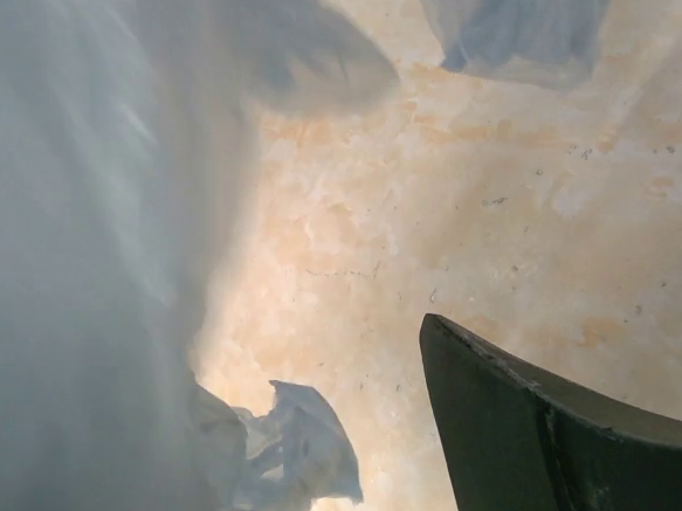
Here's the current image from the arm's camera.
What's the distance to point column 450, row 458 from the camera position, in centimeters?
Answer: 12.8 cm
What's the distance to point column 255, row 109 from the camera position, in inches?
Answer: 15.4 in
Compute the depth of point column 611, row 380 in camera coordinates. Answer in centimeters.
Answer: 18.8 cm
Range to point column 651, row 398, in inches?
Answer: 7.0 in
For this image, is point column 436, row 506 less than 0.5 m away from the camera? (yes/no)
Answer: yes
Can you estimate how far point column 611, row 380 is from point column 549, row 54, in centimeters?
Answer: 14.7 cm
